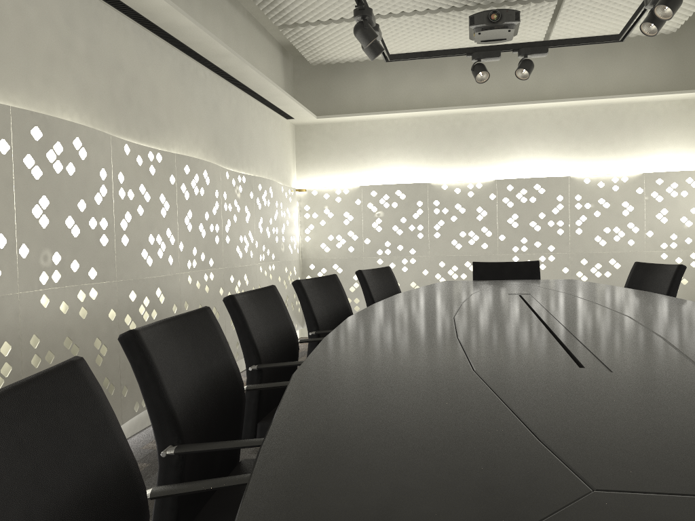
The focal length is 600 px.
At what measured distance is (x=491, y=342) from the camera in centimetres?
144

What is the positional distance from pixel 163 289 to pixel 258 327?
51.7 inches

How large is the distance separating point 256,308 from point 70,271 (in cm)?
92

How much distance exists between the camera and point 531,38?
483 centimetres

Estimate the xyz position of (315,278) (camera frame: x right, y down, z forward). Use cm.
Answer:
(-14, 8, 268)

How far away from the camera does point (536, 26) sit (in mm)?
4530

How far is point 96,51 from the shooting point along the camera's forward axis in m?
2.68

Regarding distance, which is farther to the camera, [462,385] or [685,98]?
[685,98]

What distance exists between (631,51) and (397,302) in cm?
399

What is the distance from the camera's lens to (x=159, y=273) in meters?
3.03

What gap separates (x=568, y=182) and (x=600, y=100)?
2.33 ft

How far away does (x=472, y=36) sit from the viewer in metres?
4.13

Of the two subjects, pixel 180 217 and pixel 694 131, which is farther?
pixel 694 131

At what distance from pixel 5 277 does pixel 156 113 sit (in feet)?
4.68

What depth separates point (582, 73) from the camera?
17.0 feet

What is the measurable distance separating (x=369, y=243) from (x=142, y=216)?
283 centimetres

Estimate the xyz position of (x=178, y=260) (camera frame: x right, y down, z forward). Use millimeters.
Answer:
(-916, -2, 3269)

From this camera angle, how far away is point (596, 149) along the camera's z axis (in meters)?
5.19

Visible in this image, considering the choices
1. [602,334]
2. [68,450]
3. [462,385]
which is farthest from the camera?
[602,334]

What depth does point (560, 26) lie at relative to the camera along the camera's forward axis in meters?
4.59

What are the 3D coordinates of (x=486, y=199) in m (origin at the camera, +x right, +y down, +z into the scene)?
(1.22, -0.53, 5.26)

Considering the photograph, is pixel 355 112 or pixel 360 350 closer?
pixel 360 350

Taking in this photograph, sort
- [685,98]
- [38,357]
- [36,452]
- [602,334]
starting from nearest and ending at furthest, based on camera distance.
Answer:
[36,452] < [602,334] < [38,357] < [685,98]
